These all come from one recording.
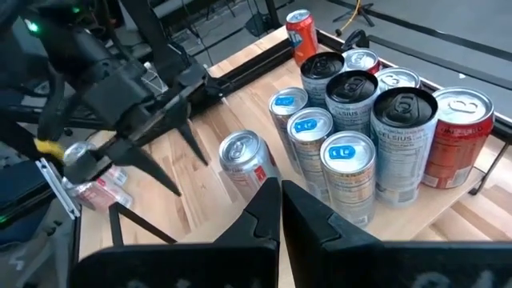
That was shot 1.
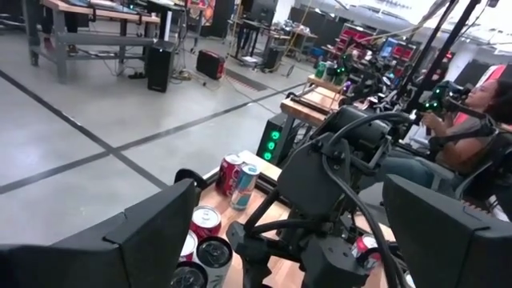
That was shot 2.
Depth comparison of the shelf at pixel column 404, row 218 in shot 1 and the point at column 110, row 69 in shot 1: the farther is the shelf at pixel column 404, row 218 in shot 1.
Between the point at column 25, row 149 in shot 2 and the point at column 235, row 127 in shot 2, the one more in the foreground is the point at column 25, row 149 in shot 2.
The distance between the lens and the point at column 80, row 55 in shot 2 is 120.1 inches.
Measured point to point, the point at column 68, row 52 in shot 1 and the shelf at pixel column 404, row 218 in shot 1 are 16.3 inches apart.
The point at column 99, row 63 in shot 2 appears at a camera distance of 147.8 inches.
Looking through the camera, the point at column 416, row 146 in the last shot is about 76.1 inches away.
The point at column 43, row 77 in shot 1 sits 9.4 inches from the camera.
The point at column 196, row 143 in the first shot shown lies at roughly 12.0 inches from the camera.
